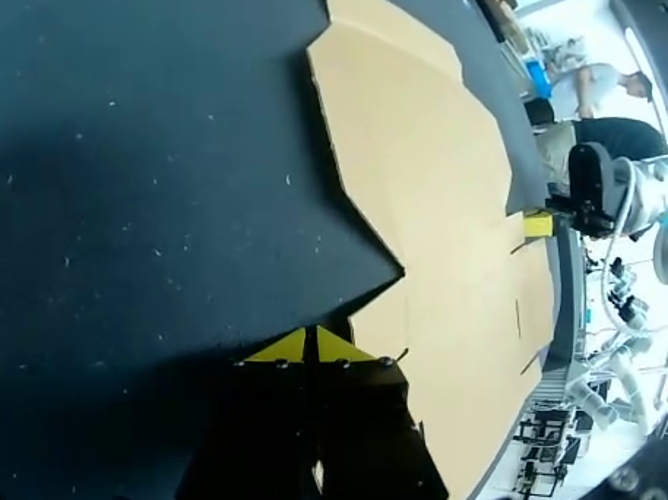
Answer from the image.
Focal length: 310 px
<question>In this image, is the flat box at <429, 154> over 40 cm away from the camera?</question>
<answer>No.</answer>
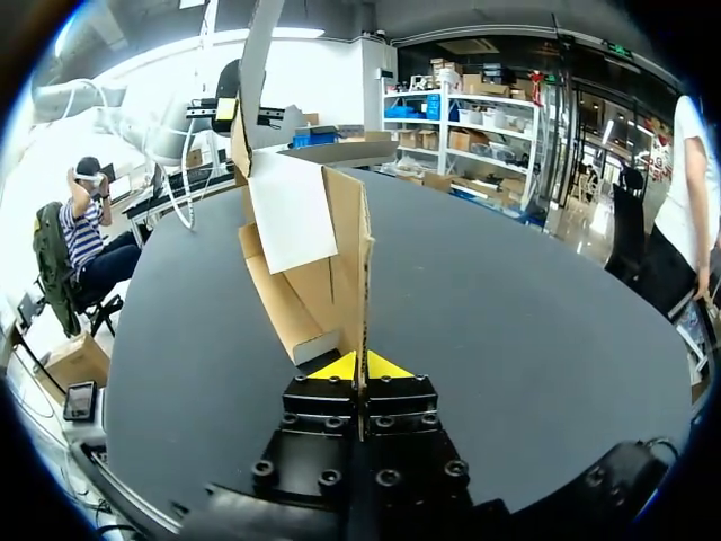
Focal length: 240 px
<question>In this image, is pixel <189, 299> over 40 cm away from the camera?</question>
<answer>No.</answer>
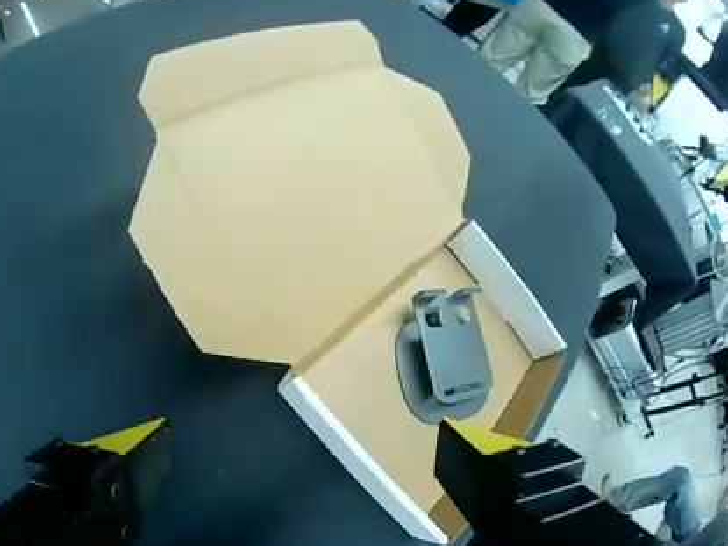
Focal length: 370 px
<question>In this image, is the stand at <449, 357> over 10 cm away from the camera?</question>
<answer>Yes.</answer>
